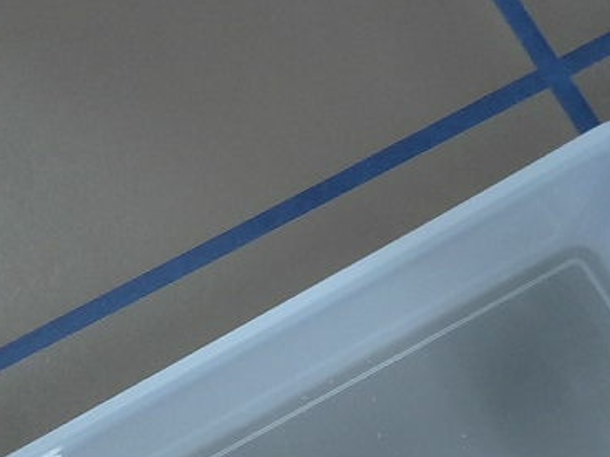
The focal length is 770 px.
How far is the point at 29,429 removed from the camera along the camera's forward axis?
1.132ft

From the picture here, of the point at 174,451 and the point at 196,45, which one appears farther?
the point at 196,45

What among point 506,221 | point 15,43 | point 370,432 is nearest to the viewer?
point 506,221

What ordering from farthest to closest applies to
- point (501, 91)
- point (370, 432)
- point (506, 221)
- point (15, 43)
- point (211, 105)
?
point (15, 43), point (211, 105), point (501, 91), point (370, 432), point (506, 221)

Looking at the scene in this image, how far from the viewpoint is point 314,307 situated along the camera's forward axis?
0.231 m

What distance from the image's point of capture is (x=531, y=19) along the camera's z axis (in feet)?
1.139

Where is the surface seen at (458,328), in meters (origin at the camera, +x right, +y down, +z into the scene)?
(0.064, 0.042, 0.317)

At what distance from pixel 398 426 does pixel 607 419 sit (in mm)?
82

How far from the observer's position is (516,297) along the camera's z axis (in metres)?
0.315

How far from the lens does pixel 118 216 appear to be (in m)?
0.364

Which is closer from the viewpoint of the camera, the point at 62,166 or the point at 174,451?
the point at 174,451

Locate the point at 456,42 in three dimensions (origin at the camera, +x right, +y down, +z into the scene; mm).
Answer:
(69, -84, 352)

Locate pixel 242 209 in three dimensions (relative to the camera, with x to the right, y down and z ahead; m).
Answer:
(-0.028, -0.009, 0.352)

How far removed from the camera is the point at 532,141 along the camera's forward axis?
33.2 centimetres

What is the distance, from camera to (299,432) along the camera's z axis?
1.047 feet

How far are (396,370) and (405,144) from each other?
100 mm

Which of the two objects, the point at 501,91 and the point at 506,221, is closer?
the point at 506,221

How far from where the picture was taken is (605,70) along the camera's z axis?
0.334 metres

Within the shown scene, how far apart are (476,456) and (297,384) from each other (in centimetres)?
7.8

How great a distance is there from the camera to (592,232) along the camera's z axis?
303mm

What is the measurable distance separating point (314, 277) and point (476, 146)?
0.091 metres

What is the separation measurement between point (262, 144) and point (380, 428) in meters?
0.138

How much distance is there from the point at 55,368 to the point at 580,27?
11.02 inches
